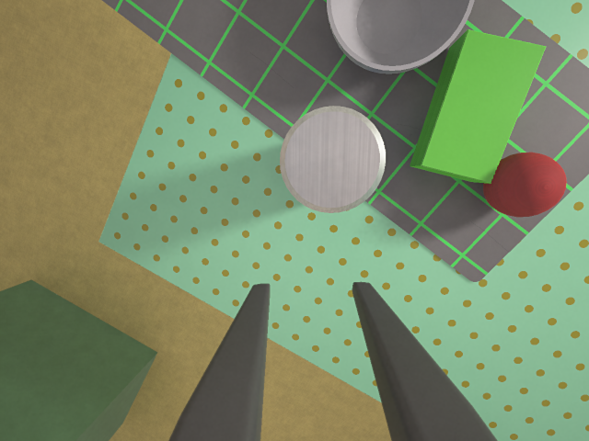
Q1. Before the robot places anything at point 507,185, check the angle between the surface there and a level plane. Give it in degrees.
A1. 52

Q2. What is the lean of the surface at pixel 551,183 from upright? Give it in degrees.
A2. 79

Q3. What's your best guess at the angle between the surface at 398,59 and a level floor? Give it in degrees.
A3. 43

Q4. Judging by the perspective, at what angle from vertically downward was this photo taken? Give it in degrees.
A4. 13

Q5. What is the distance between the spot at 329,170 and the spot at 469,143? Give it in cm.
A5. 14.8

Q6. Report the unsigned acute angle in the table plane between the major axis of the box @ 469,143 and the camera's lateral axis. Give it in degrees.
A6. 76

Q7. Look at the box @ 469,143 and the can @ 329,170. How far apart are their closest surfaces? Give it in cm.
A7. 4.6

